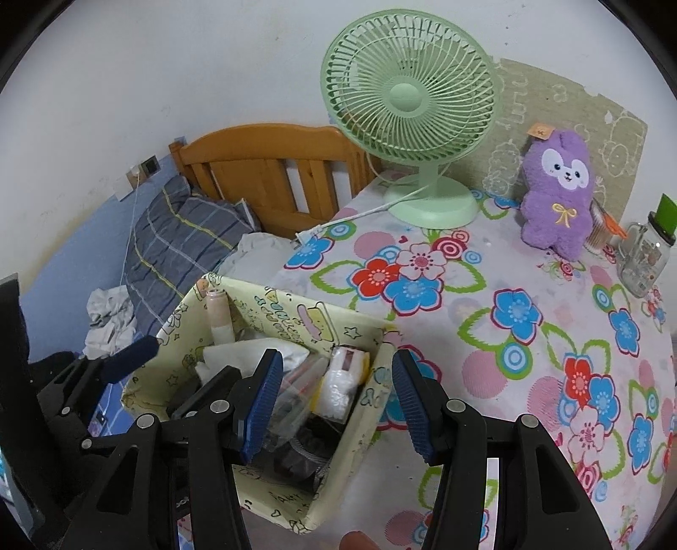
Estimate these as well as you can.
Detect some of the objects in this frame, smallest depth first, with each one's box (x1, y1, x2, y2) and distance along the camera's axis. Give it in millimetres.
1. white cloth: [217, 232, 294, 286], 528 mm
2. wooden headboard: [170, 124, 374, 238], 759 mm
3. plaid pillow: [124, 176, 256, 336], 767 mm

